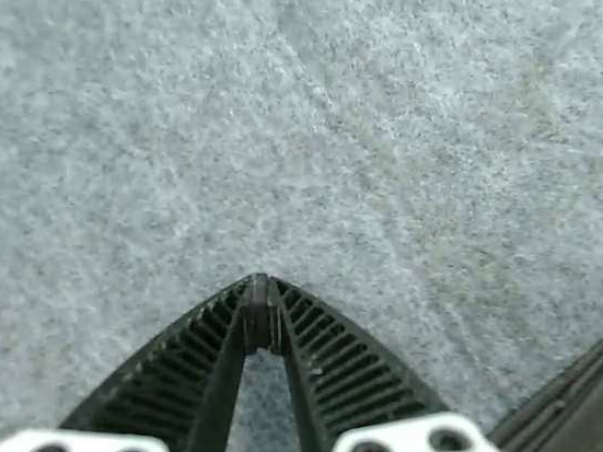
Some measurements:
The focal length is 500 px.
point x=251, y=406 to point x=418, y=418 straight line (centimeters) = 6.3
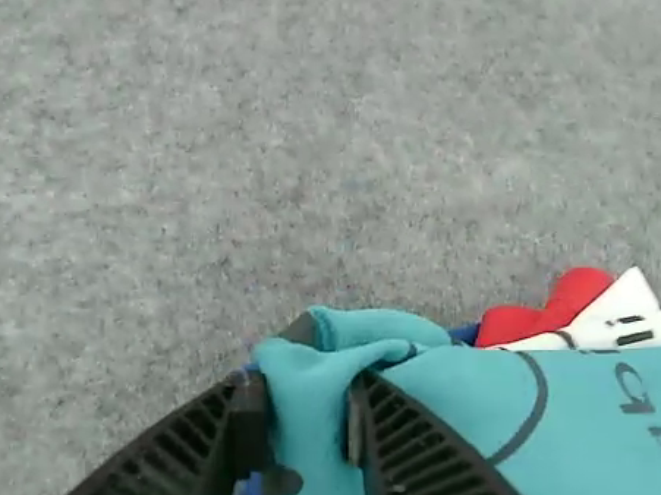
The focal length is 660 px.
point x=173, y=368 to point x=69, y=192 straight line (centimeters) = 6.7
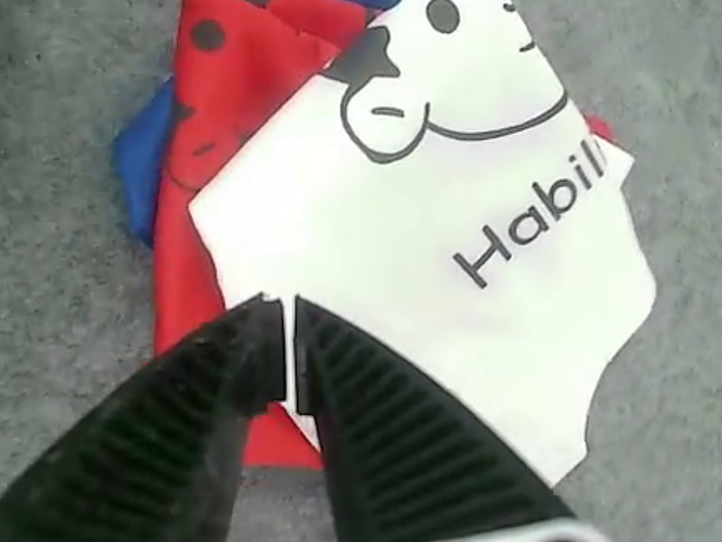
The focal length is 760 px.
point x=709, y=379 to point x=279, y=42 straight line (centimeters) = 29.7
